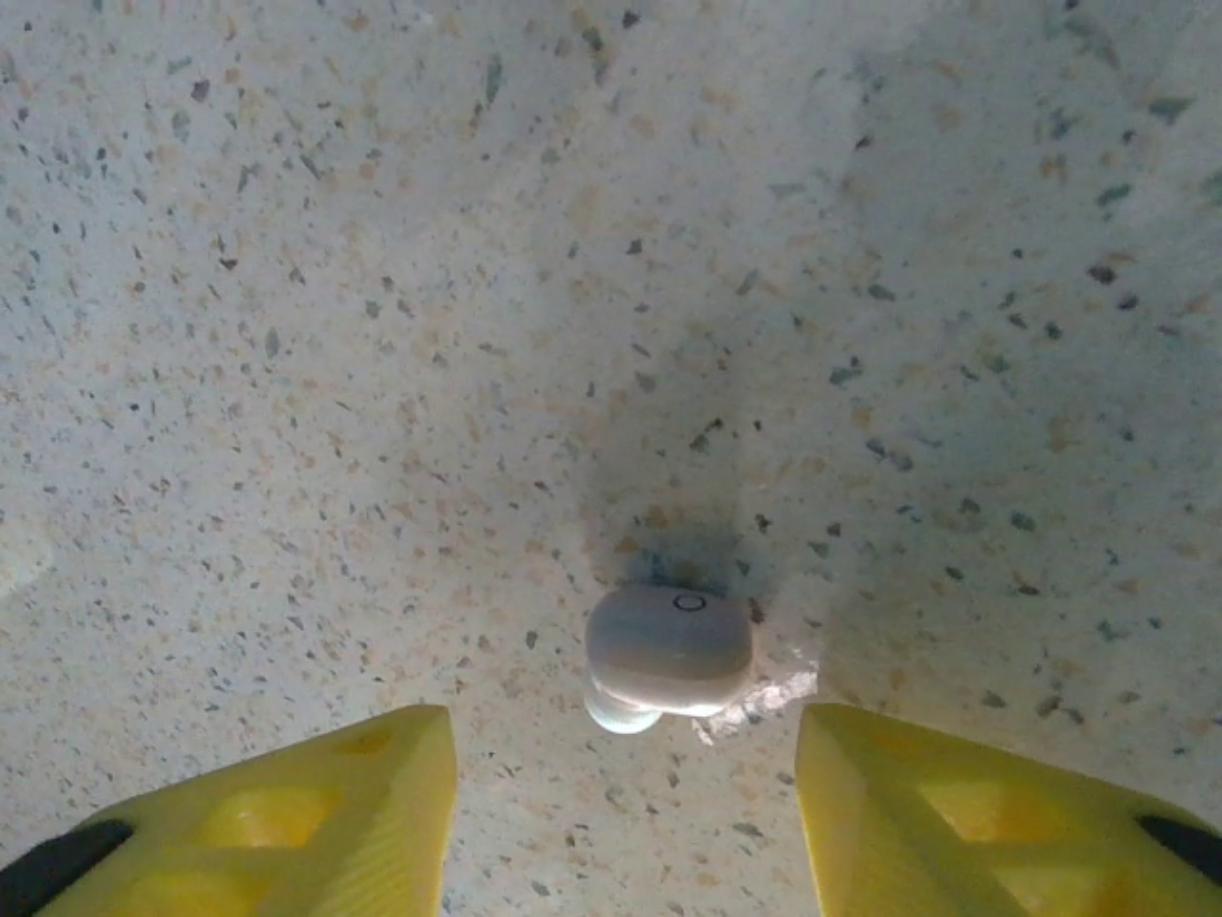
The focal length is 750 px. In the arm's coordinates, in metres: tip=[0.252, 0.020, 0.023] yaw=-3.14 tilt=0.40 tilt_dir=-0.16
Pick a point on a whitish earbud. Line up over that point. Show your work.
Whitish earbud: at (671, 654)
Spot straight below the gripper: (642, 712)
Offset right in the picture: about 0.005 m
Offset up in the picture: about 0.012 m
Picture right, in the arm's axes = (cos(yaw), sin(yaw)) = (cos(-3.14), sin(-3.14)) = (-1.000, -0.002)
Picture up, in the arm's axes = (-sin(yaw), cos(yaw)) = (0.002, -1.000)
Move = offset right * picture right + offset up * picture up = 0.005 * (-1.000, -0.002) + 0.012 * (0.002, -1.000) = (-0.005, -0.012) m
Goal = tip + move = (0.252, 0.020) + (-0.005, -0.012) = (0.247, 0.008) m
Distance to move = sqrt((-0.005)^2 + (-0.012)^2) = 0.013 m
Lined up before moving (within 0.02 m)? 0.013 < 0.02, so yes
